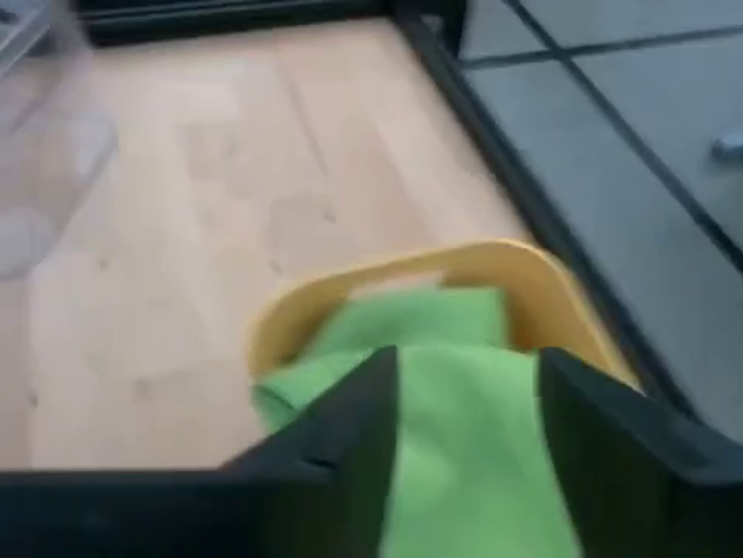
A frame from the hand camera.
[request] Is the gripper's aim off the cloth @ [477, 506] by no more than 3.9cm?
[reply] no
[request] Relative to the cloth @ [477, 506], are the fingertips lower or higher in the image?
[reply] The fingertips are higher in the image.
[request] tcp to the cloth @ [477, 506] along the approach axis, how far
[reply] That'd be 3.5cm.
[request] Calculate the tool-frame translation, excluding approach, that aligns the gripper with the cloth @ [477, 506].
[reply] It's 0.7cm right and 7.4cm down in the gripper's frame.
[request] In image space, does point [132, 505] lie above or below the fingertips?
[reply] Point [132, 505] appears below the fingertips in the picture.
